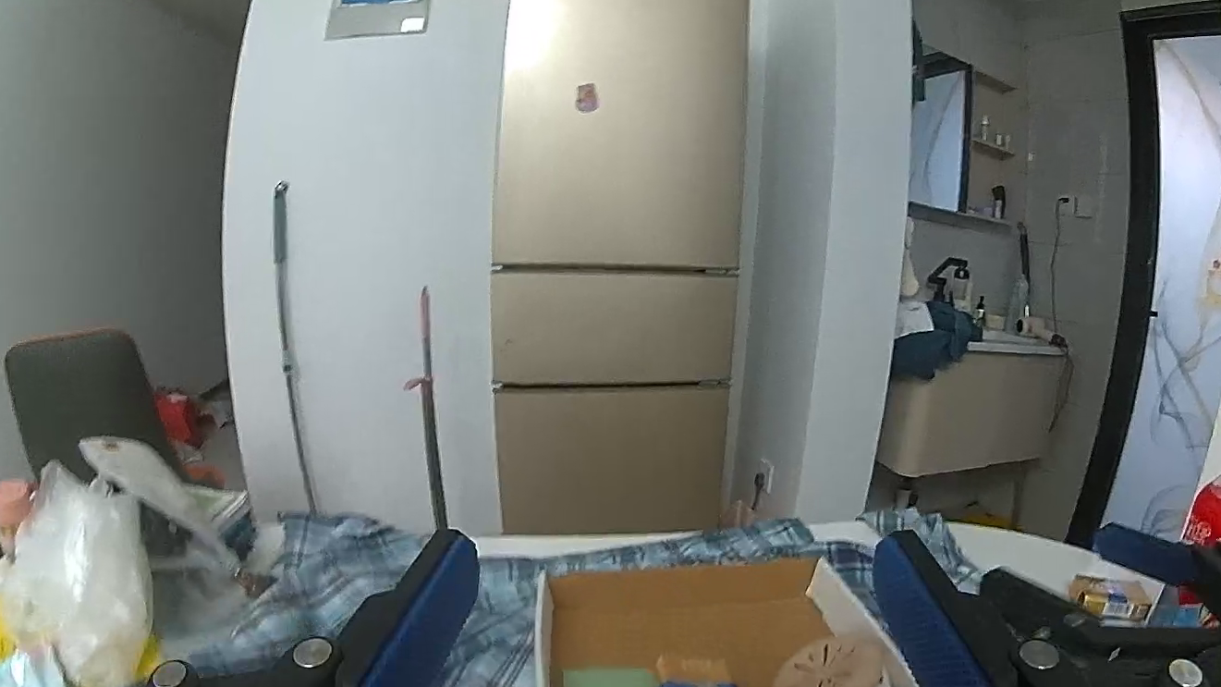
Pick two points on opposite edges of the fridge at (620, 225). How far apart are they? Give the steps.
Physical size ≈ 51.5 cm
Endpoints: (493, 219), (739, 232)
Apparent size = √((739 − 493)² + (232 − 219)²) = 246 px
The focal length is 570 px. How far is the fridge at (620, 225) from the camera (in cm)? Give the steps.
Depth = focal length × physical size ÷ apparent size = 570 × 51.5 ÷ 246 = 119.3 cm
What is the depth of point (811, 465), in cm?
149.1
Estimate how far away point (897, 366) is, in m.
1.509
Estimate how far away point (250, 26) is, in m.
1.129
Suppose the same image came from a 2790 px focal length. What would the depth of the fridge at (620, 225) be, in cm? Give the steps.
Depth = focal length × physical size ÷ apparent size = 2790 × 51.5 ÷ 246 = 584.1 cm
